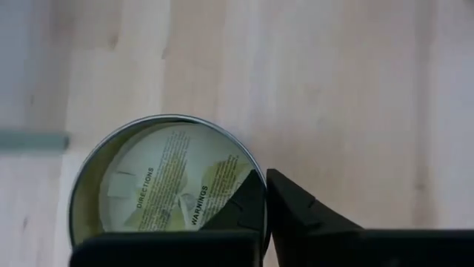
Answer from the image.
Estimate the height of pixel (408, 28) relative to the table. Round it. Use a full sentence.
Relative to the table, the height of pixel (408, 28) is 0 cm.
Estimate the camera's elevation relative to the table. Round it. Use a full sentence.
The camera is 18 cm above the table.
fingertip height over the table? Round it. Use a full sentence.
The tool tip's height over the table is 7 cm.
